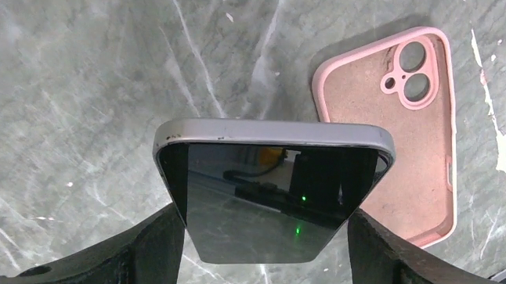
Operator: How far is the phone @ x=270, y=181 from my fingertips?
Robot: The gap is 1.7 inches.
